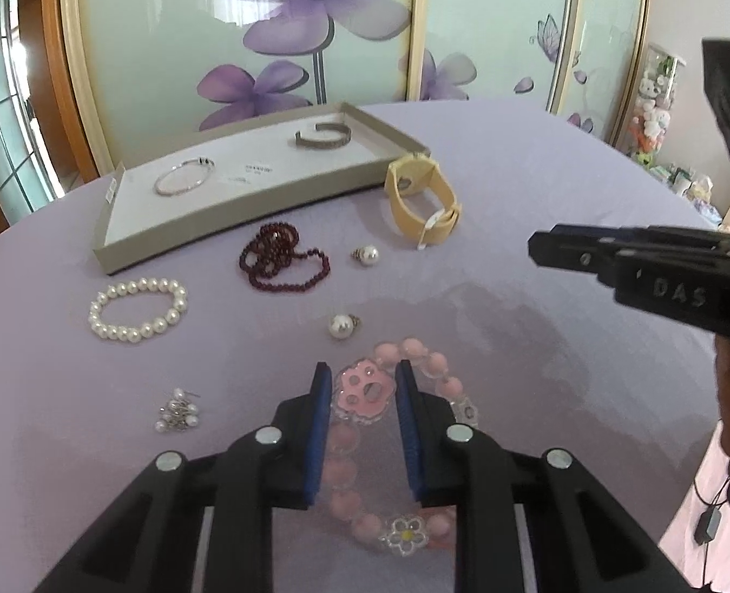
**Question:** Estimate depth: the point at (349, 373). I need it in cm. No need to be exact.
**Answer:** The camera is 12 cm from the point at (349, 373).

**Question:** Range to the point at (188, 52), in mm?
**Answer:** That's 488 mm.

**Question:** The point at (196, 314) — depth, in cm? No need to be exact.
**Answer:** 19 cm.

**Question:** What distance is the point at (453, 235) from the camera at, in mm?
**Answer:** 242 mm.

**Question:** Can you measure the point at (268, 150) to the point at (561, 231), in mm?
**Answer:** Approximately 311 mm.

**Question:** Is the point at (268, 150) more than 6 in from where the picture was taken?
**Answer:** Yes

